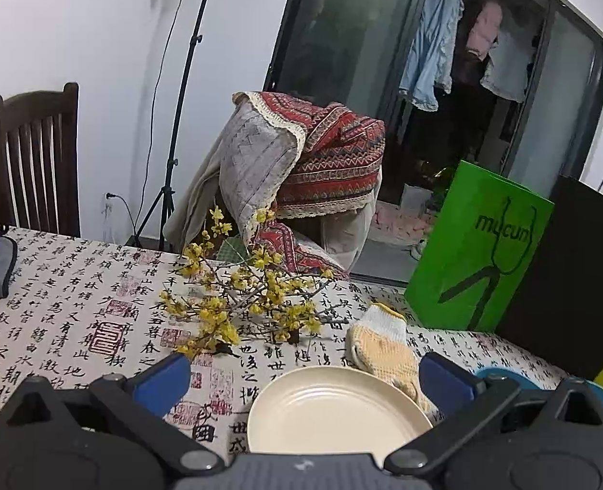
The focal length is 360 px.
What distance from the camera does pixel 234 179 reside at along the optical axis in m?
0.911

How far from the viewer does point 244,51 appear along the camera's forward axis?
1.532m

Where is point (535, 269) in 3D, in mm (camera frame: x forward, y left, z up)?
(543, -418, -37)

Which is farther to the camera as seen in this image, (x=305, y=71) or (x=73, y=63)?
(x=305, y=71)

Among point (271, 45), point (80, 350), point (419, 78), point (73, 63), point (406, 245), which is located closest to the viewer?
point (80, 350)

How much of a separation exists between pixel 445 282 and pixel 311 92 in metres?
1.566

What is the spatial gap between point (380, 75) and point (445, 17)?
949 millimetres

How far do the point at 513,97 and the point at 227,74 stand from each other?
92.75 inches

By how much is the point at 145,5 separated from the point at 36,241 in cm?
126.0

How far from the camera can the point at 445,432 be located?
0.065 m

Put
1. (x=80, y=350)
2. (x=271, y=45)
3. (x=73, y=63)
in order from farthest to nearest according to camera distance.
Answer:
(x=271, y=45) → (x=73, y=63) → (x=80, y=350)

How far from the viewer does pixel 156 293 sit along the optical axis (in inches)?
18.72

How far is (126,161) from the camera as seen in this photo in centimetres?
155.8

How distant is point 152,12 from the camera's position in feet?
4.218

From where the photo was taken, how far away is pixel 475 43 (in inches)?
81.97

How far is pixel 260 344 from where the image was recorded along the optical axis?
444 millimetres

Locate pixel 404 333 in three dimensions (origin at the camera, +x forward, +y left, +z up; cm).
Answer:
(51.2, -15.4, -13.1)

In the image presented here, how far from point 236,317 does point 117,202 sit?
1319 mm

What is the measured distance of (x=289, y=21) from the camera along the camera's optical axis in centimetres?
159.0

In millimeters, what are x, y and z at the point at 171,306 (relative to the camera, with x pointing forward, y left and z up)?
(454, 173, -80)

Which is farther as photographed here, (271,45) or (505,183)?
(271,45)

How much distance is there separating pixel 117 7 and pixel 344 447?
4.689ft

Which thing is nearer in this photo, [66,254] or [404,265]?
[66,254]
